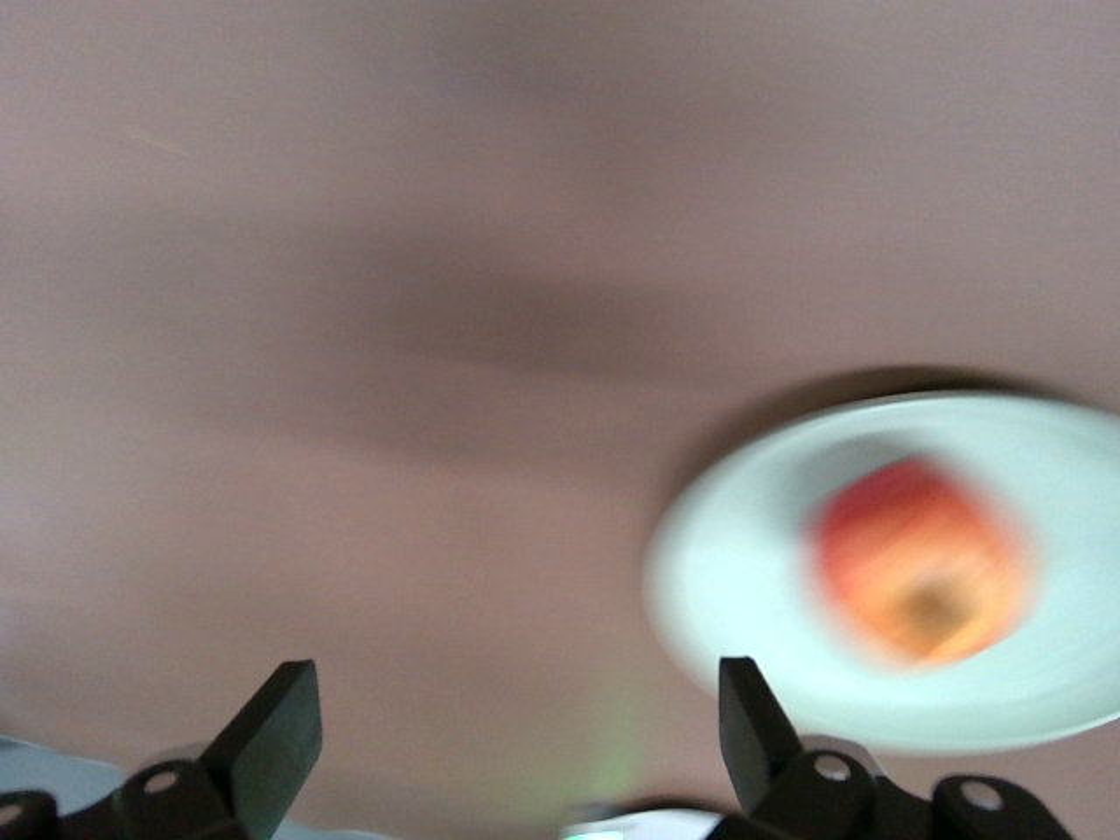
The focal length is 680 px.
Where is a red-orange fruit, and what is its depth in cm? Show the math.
Position in the image: (919, 560)
Edge pixels: (855, 634), (982, 501)
Apparent size = sqrt((982 - 855)^2 + (634 - 501)^2) = 184 px
Physical size: about 7.4 cm
Depth = focal length * physical size / apparent size = 680 * 7.4 / 184 = 27.3 cm
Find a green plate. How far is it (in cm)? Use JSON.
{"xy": [1050, 702], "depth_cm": 32.6}
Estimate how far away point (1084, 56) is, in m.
0.20
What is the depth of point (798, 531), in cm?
31.2
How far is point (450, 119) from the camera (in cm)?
25.2
